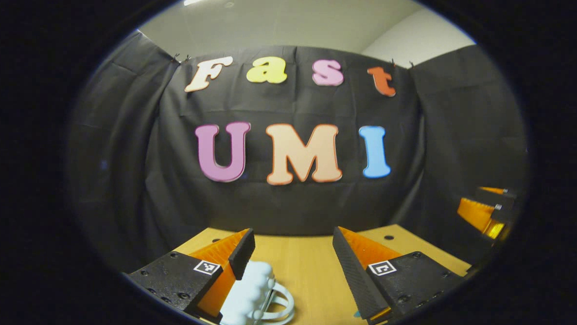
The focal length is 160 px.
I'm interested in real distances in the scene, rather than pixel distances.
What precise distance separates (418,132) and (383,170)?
37.0cm

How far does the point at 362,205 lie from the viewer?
0.708 m

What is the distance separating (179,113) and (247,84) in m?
0.441

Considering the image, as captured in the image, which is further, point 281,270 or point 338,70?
point 338,70

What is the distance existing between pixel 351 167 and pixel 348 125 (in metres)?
0.247

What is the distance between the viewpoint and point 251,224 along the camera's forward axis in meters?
0.721

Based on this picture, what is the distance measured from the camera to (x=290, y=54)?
0.757m

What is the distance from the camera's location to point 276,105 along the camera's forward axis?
0.730m

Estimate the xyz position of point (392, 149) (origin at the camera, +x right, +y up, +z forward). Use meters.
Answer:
(0.563, 0.083, 0.712)

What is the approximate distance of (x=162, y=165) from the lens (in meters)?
0.708

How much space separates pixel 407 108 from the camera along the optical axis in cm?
67.8

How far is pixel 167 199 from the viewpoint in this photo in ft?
2.349

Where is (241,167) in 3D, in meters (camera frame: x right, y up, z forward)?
(-0.216, -0.024, 0.696)

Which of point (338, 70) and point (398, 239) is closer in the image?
point (398, 239)

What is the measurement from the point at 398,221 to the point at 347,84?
0.960 m

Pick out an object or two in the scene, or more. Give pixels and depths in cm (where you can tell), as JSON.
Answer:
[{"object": "suitcase", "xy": [250, 294]}, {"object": "looped handle", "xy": [283, 303]}, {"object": "table", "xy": [304, 266], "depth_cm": 45.5}]

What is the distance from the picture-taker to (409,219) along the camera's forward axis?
0.652 m

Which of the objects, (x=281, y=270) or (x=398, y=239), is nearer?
(x=281, y=270)
